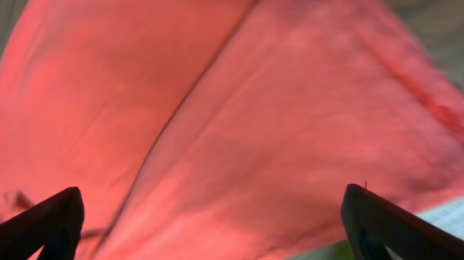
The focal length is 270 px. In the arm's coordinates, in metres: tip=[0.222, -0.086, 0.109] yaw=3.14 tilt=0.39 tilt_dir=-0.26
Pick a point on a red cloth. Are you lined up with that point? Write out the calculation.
Red cloth: at (219, 88)
Spot straight below the gripper: (271, 105)
Offset right in the picture ~ -0.042 m
Offset up in the picture ~ 0.009 m
Picture right, in the arm's axes = (cos(yaw), sin(yaw)) = (cos(3.14), sin(3.14)) = (-1.000, 0.002)
Picture up, in the arm's axes = (-sin(yaw), cos(yaw)) = (-0.002, -1.000)
Move = offset right * picture right + offset up * picture up = -0.042 * (-1.000, 0.002) + 0.009 * (-0.002, -1.000) = (0.042, -0.009) m
Target = tip + move = (0.222, -0.086) + (0.042, -0.009) = (0.264, -0.095) m
Distance to move = sqrt(0.042**2 + (-0.009)**2) = 0.043 m
Lined up (within 0.02 m)? 0.043 >= 0.02, so no
